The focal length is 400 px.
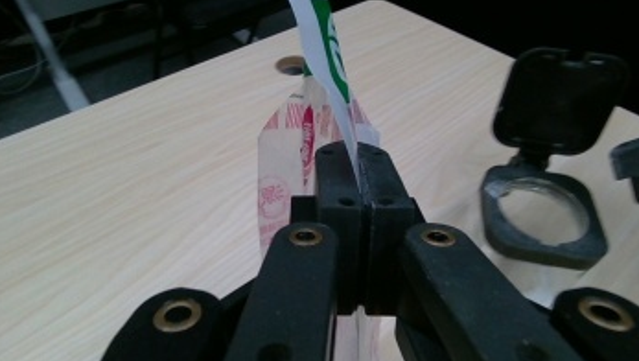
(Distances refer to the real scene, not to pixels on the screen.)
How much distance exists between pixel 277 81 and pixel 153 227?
245 millimetres

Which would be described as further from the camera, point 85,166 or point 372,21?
point 372,21

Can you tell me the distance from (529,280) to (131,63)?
5.855ft

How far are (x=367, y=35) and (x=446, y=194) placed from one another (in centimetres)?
31.5

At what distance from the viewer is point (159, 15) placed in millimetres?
1155

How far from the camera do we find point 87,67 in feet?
5.415

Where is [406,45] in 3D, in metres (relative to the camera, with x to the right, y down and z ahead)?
(0.126, -0.198, 0.580)

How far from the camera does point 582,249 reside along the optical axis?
24.7 centimetres

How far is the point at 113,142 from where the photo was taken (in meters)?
0.426

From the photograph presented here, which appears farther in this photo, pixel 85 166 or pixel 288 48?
pixel 288 48

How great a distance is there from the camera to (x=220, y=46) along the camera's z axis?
1.659 metres

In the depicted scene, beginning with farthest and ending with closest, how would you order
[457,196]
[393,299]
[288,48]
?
[288,48]
[457,196]
[393,299]

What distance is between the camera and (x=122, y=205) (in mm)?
369

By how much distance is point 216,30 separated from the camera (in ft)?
3.667

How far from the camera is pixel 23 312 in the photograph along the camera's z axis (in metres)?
0.299

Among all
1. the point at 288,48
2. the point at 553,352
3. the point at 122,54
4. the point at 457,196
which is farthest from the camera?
the point at 122,54

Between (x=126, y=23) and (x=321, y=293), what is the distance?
7.219 feet

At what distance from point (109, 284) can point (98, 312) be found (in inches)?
0.89

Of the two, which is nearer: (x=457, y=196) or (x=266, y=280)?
(x=266, y=280)

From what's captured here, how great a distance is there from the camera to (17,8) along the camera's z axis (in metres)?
1.326

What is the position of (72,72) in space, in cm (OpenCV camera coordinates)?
(-100.7, -44.0, 162.5)

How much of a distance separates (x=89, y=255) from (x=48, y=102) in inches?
59.22

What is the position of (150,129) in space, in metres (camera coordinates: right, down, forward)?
(-0.187, -0.056, 0.441)
